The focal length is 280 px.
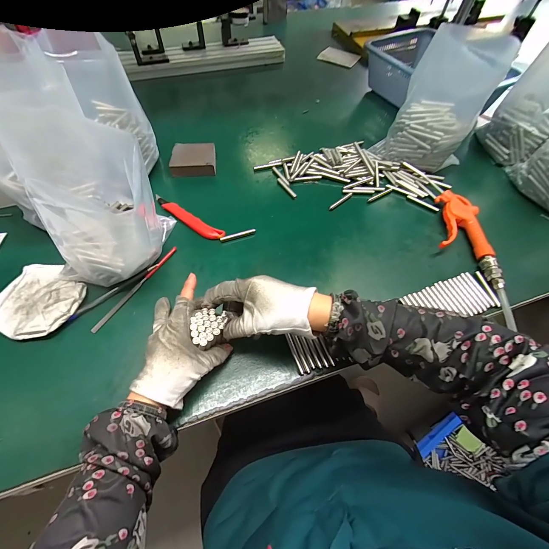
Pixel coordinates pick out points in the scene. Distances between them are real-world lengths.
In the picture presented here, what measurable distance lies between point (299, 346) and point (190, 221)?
0.272 m

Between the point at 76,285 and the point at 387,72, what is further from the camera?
the point at 387,72

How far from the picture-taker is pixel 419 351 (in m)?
0.253

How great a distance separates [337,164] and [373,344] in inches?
15.65

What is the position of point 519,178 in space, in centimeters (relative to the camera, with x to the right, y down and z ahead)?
(47.0, -18.4, 53.6)

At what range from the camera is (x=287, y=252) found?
1.444 ft

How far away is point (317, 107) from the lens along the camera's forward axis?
70.1 centimetres

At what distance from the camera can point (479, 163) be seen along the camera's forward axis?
24.35 inches

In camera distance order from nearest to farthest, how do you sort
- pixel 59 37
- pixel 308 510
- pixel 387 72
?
pixel 308 510, pixel 59 37, pixel 387 72

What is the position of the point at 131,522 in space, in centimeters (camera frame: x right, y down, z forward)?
(-12.0, 20.7, 23.3)

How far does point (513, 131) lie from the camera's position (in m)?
0.536

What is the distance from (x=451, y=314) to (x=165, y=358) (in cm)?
28.6

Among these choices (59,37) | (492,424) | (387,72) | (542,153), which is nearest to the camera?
(492,424)

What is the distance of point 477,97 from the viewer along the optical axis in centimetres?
47.5

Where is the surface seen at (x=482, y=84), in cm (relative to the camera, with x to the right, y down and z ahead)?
(34.1, -31.3, 46.0)

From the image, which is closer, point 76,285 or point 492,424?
point 492,424

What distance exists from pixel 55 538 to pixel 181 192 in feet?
1.590

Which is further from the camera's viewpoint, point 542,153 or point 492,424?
point 542,153

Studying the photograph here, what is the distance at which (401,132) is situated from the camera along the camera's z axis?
1.710ft

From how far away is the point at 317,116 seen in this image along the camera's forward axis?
2.246 ft

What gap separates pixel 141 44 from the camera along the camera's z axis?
754 mm

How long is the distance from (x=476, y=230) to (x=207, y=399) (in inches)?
18.60

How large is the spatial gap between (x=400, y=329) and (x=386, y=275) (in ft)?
0.593
